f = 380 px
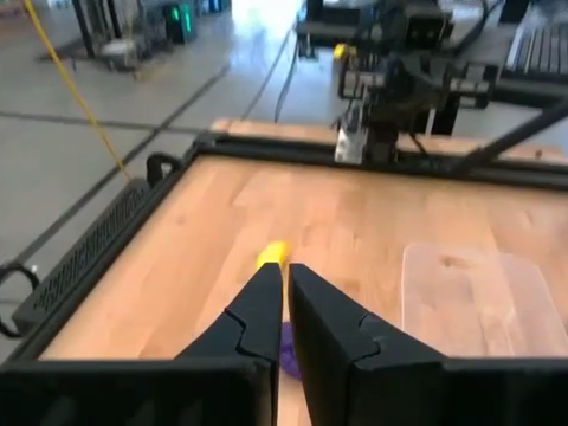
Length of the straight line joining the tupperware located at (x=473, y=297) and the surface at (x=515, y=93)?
63.2 centimetres.
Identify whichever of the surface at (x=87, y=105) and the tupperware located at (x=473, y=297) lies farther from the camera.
The surface at (x=87, y=105).
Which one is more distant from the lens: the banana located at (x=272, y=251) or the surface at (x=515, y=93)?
The surface at (x=515, y=93).
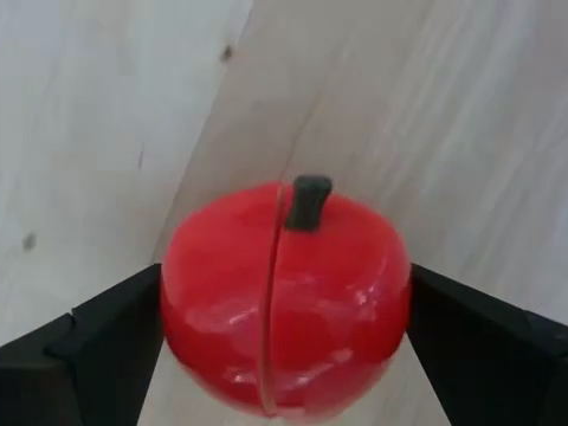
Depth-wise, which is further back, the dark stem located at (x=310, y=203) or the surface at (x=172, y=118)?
The surface at (x=172, y=118).
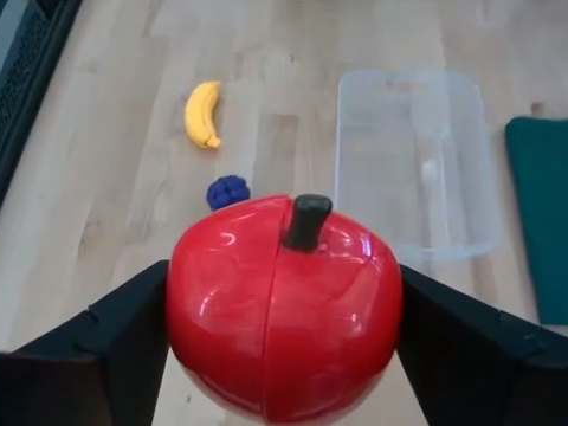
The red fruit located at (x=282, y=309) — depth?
7.5 centimetres.
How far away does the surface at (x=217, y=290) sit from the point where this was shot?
7.8 centimetres.
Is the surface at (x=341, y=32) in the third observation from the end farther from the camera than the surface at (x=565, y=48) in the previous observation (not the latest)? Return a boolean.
True
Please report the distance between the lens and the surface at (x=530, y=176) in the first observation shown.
71.0 centimetres.
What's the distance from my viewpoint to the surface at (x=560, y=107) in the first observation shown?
62.7 centimetres.
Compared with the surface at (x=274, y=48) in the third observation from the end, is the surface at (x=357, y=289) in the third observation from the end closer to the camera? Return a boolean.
True
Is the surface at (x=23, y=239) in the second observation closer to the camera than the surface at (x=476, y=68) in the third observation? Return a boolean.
True
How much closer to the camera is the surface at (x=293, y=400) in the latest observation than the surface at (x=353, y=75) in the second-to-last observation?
3.8 centimetres.
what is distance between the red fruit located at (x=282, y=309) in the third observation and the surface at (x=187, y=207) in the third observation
37.6 centimetres.
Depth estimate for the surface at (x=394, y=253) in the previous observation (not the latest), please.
8.9 centimetres.
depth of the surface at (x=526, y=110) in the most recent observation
48.9 centimetres.
